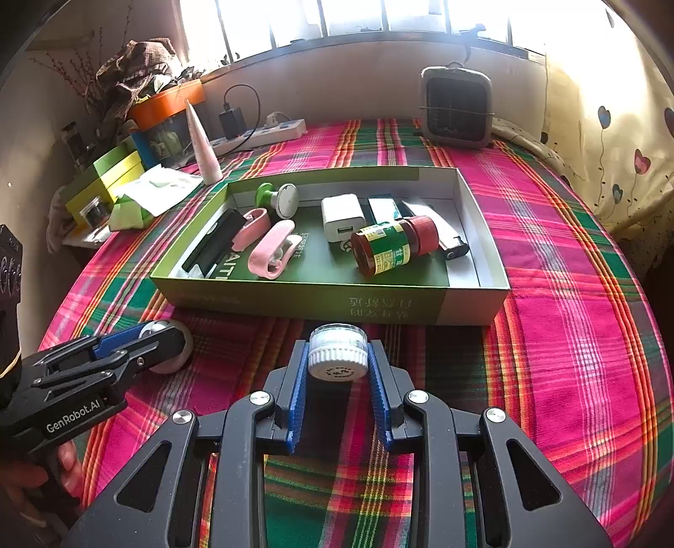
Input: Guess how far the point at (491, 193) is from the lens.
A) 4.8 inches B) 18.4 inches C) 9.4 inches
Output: C) 9.4 inches
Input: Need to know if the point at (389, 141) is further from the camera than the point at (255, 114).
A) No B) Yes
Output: A) No
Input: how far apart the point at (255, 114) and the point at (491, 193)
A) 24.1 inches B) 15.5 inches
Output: A) 24.1 inches
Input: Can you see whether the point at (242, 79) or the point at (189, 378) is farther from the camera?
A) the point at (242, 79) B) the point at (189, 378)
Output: A) the point at (242, 79)
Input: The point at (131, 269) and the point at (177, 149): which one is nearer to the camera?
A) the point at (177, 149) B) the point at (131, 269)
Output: B) the point at (131, 269)
